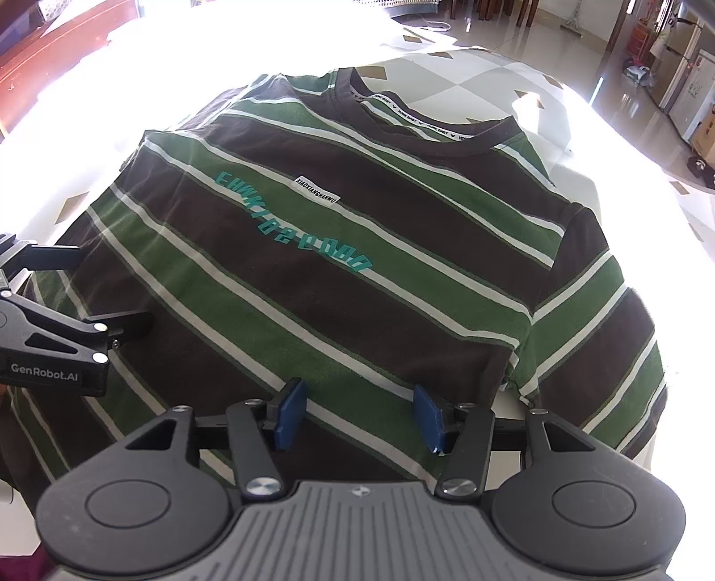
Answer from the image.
- is the spot at (415,323) nearer to camera compared to the spot at (365,435)
True or false?
- false
- Depth to the spot at (213,333), please. Report lengths in m. Tell me briefly.
- 0.173 metres from the camera.
- Find the distance between the spot at (138,80) and the camera. Report lengths in m. Answer in a sentence.
- The camera is 0.358 metres from the spot at (138,80).
- Depth estimate for the spot at (188,355), please. Report lengths in m. Answer in a sentence.
- It's about 0.166 metres away.
- How far does the spot at (342,380) lie from the point of view of this shot (m)? Tell me briefly.
- Approximately 0.164 metres.
